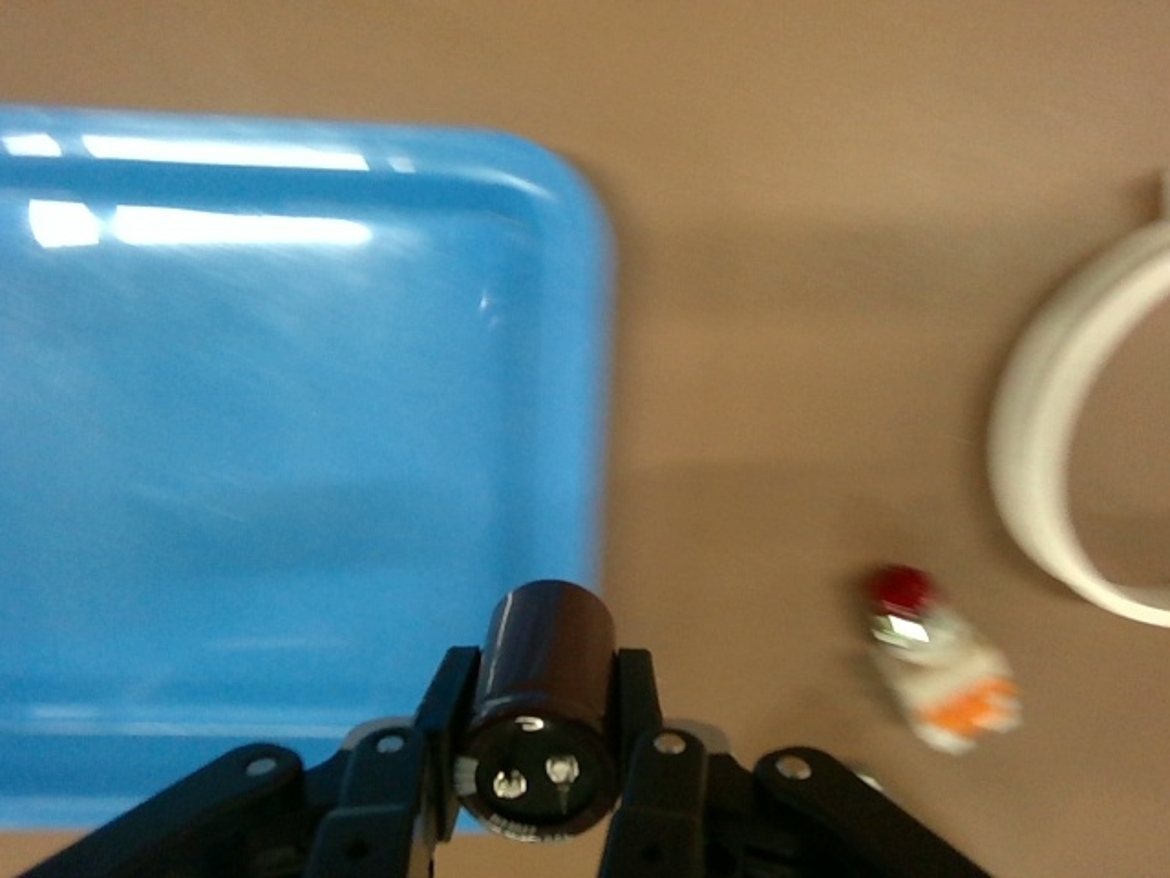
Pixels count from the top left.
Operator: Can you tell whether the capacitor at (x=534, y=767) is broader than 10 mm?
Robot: Yes.
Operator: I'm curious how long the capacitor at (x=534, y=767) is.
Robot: 52 mm.
